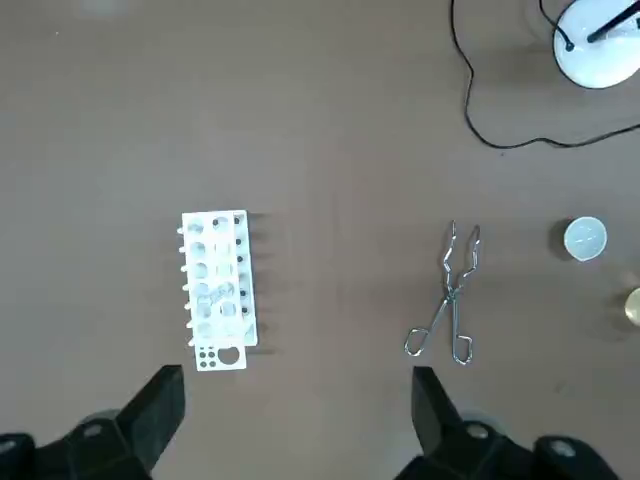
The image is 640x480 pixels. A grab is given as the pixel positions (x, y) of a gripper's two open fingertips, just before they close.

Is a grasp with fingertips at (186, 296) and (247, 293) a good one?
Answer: Yes

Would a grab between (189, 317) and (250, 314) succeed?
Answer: Yes

